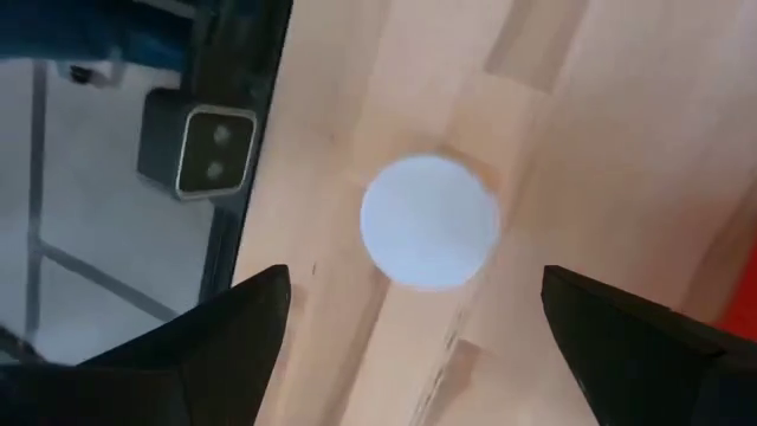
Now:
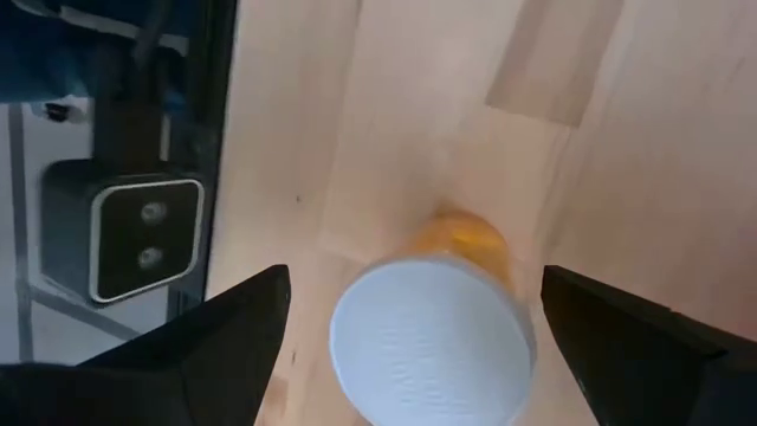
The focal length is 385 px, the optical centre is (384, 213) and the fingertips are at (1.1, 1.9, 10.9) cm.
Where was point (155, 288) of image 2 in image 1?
[215, 196]
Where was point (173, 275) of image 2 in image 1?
[228, 187]
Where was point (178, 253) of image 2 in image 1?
[233, 173]
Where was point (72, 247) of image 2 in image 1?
[164, 151]
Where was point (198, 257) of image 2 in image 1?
[245, 179]
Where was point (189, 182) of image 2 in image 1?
[247, 118]
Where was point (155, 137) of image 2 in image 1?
[226, 78]
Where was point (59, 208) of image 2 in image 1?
[157, 124]
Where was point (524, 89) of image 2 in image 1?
[513, 60]
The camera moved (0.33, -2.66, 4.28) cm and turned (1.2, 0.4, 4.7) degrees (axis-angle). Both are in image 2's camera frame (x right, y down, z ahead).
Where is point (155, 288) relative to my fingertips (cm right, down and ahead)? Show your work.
Match in image 1: (215, 196)
Lens distortion: small
Corrected for the turn = (215, 196) rotated by (-1.2, -0.4, -4.7) degrees = (211, 218)
Shift in y = 218 - 288 = -70 px
Pixels from centre = 218 - 213 = 5 px
Depth = (focal length * move down - pixels from centre * move ahead) / shift = (385 * (-2.66) - 5 * 4.28) / (-70) = (-1024.1 - 21.4) / (-70) = -1045.5 / (-70) = 14.9 cm
Right of the camera = (x - centre x) * depth / focal length = (155 - 384) * 14.9 / 385 = -8.9 cm
Down from the camera = (y - centre y) * depth / focal length = (288 - 213) * 14.9 / 385 = 2.9 cm
Offset = (right, down, depth) - fingertips = (-8.9, 2.9, 14.9) - (1.1, 1.9, 10.9) = (-10.0, 1.0, 4.0) cm
If I closed now, would that point be between the fingertips? no
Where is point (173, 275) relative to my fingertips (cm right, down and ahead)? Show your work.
Match in image 1: (228, 187)
Lens distortion: small
Corrected for the turn = (228, 187) rotated by (-1.2, -0.4, -4.7) degrees = (224, 208)
Shift in y = 208 - 275 = -67 px
Pixels from centre = 208 - 213 = -5 px
Depth = (focal length * move down - pixels from centre * move ahead) / shift = (385 * (-2.66) - (-5) * 4.28) / (-67) = (-1024.1 - (-21.4)) / (-67) = -1002.7 / (-67) = 15.0 cm
Right of the camera = (x - centre x) * depth / focal length = (173 - 384) * 15.0 / 385 = -8.2 cm
Down from the camera = (y - centre y) * depth / focal length = (275 - 213) * 15.0 / 385 = 2.4 cm
Offset = (right, down, depth) - fingertips = (-8.2, 2.4, 15.0) - (1.1, 1.9, 10.9) = (-9.3, 0.5, 4.1) cm
If I closed now, would that point be between the fingertips? no
